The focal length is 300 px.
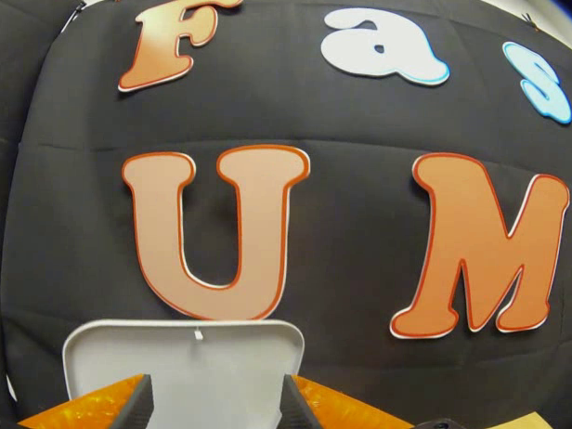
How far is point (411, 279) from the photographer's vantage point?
0.463 meters

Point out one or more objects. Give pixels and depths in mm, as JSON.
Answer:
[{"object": "upright lid", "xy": [184, 357], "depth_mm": 212}]

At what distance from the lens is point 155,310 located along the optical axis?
516 millimetres

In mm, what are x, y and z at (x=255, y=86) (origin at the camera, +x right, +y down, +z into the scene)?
(-46, -282, 530)

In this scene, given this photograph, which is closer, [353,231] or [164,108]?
[353,231]

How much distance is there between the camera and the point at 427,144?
479 mm

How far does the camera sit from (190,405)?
0.219 m

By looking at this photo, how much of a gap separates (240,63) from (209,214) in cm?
36.4

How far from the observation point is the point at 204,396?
22.6 cm

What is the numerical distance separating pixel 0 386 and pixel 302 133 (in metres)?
0.973

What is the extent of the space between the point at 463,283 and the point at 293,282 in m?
0.309

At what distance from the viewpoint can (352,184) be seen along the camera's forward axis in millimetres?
484

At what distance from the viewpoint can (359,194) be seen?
1.579ft

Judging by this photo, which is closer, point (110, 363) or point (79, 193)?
point (110, 363)

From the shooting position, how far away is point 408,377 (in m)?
0.455

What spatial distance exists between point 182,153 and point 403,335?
0.550 meters

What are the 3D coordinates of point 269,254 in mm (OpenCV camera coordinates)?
(-25, 74, 474)

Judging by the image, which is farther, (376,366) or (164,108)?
(164,108)
